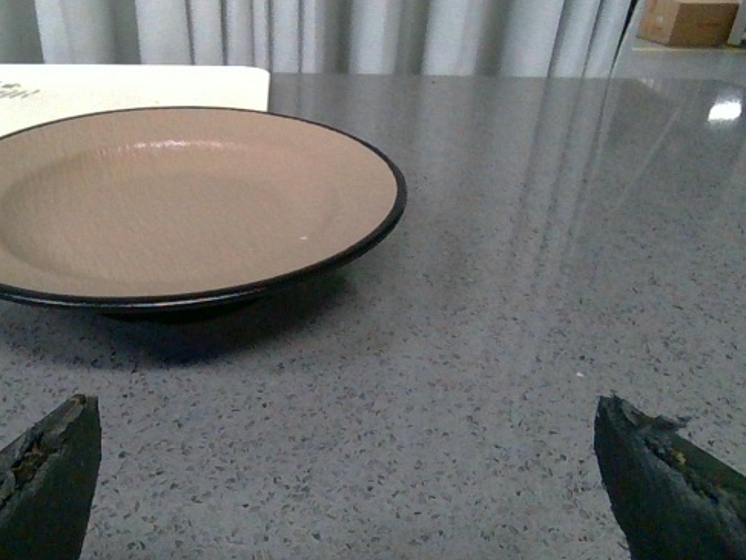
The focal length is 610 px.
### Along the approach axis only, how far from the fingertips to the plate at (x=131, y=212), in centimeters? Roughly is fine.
About 22 cm

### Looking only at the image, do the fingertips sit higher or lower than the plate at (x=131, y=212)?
Lower

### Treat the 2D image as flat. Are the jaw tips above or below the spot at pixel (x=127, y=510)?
Above

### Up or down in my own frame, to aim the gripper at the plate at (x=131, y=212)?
Down

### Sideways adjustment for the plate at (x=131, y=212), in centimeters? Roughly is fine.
Left: 9 cm

